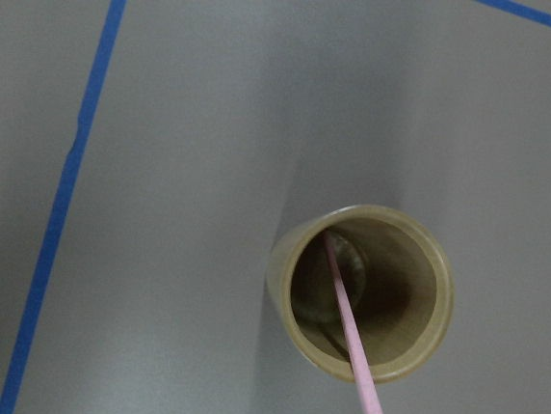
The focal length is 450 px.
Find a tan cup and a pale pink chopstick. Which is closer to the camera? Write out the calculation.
Tan cup: at (395, 267), depth ~ 26.3 cm
Pale pink chopstick: at (371, 405), depth ~ 17.5 cm
Compare the depths: 17.5 < 26.3
Closer to the camera: pale pink chopstick
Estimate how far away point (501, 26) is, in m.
0.359
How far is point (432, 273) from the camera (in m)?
0.216
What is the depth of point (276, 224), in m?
0.325
